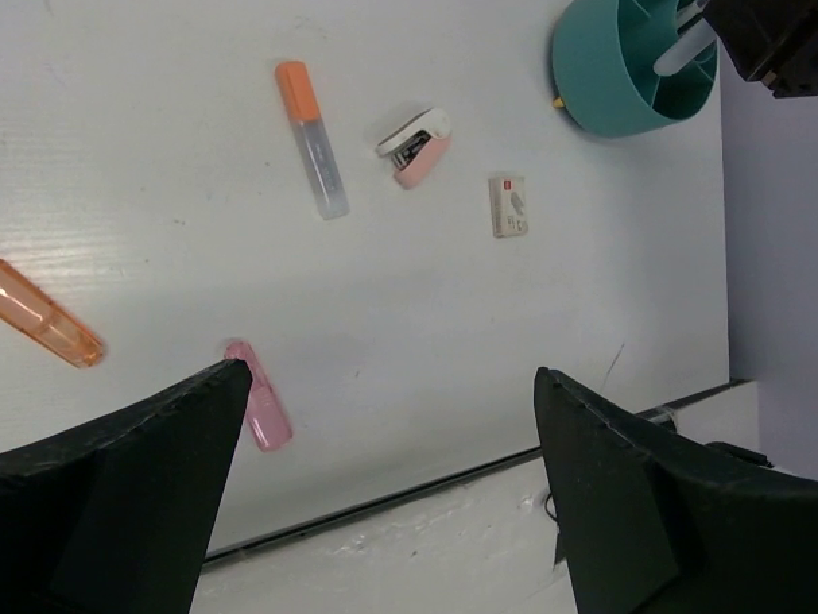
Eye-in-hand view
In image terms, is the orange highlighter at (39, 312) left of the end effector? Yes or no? Yes.
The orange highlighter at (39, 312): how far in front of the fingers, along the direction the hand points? About 12.1 centimetres.
